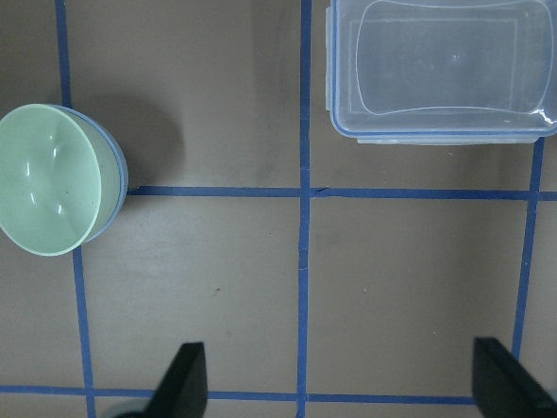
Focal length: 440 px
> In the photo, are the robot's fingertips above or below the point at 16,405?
The robot's fingertips appear above the point at 16,405 in the photo.
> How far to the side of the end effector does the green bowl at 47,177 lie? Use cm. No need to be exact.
For the green bowl at 47,177: 27 cm left.
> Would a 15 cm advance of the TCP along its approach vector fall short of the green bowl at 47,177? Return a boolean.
true
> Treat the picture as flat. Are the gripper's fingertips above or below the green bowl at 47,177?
In the picture, the gripper's fingertips are below the green bowl at 47,177.
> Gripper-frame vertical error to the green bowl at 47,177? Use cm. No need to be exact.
That's 4 cm up, gripper frame.
